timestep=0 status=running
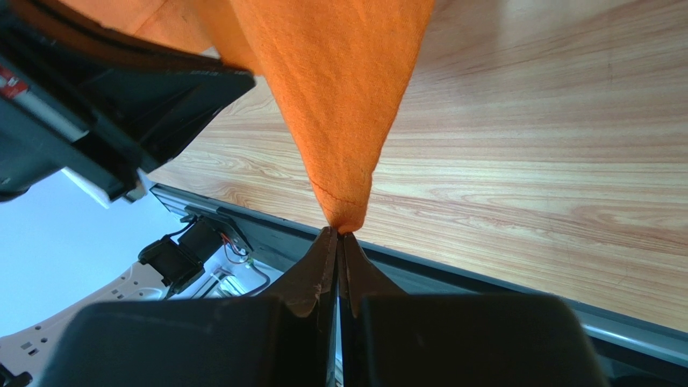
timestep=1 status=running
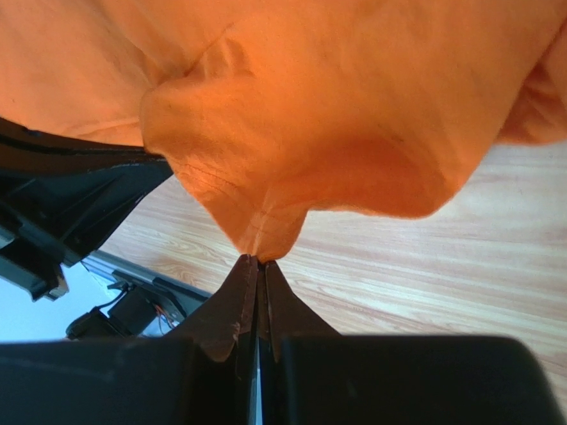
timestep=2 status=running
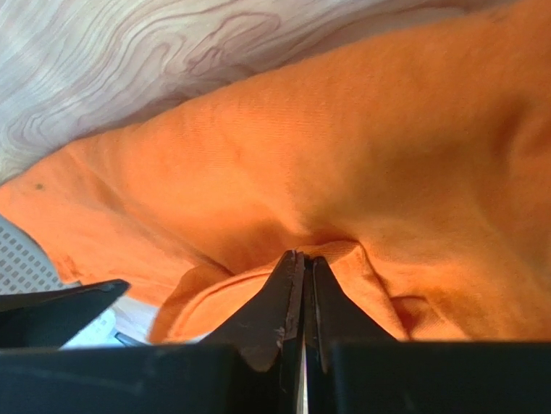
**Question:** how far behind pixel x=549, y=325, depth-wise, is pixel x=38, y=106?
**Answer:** 0.177 m

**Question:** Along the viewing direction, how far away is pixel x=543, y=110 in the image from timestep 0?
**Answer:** 0.137 m

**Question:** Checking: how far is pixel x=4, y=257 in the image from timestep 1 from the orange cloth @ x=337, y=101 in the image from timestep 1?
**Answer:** 0.166 m

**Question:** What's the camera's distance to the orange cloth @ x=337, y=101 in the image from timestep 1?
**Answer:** 0.178 m

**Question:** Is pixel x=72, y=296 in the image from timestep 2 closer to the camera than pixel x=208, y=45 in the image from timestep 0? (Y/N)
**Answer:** N

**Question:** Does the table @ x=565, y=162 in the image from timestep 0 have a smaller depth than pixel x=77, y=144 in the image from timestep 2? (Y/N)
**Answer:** Y

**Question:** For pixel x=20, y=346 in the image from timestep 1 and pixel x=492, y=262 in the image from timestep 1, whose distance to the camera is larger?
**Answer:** pixel x=492, y=262 in the image from timestep 1

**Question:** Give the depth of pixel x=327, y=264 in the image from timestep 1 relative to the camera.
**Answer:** 0.288 m

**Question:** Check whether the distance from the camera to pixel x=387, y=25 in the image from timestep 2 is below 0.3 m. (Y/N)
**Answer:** Y

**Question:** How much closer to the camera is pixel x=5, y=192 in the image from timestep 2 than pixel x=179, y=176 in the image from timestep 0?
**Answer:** 0.101 m

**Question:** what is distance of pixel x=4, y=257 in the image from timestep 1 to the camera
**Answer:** 0.182 m

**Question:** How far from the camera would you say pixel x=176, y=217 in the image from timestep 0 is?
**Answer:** 0.865 m

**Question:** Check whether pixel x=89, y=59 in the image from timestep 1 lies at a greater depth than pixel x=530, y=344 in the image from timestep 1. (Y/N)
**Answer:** Y

